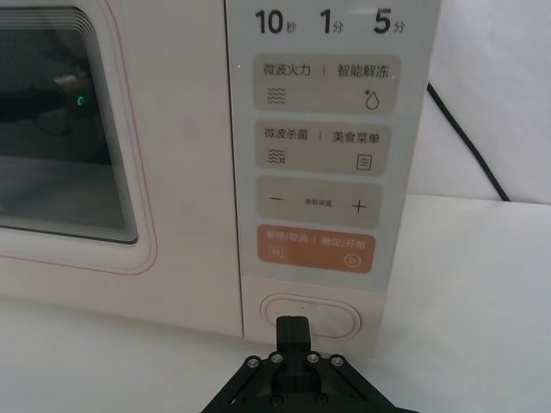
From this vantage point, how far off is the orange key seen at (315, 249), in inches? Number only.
6.7
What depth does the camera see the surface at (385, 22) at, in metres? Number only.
0.122
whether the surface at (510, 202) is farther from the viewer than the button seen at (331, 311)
yes
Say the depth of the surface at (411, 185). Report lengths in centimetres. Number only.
45.3
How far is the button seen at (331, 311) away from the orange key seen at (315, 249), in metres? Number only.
0.042
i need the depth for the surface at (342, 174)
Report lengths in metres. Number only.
0.151
